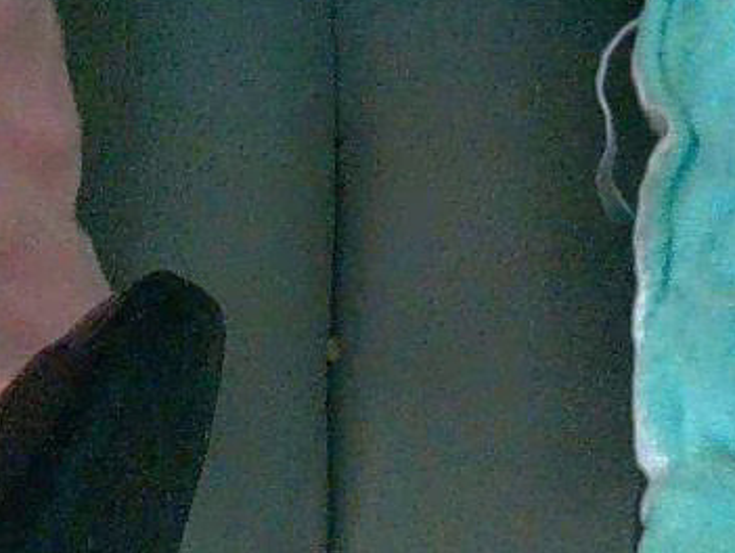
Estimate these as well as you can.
The range from the camera to the point at (x=708, y=503) is 14.3 centimeters.
The distance from the point at (x=38, y=476) to the point at (x=99, y=252) is 10.6 centimeters.
Seen from the camera, the point at (x=86, y=133) lies at a depth of 17.0 centimeters.
Measured from the camera, the point at (x=599, y=91) is 18.0 centimeters away.
The distance from the camera to the point at (x=26, y=244) comes out to 13.8 centimeters.
The z-distance from the camera to the point at (x=38, y=476) is 6.5 centimeters.
Taking depth into account, the point at (x=599, y=91) and the point at (x=708, y=503) are 8.9 centimeters apart.
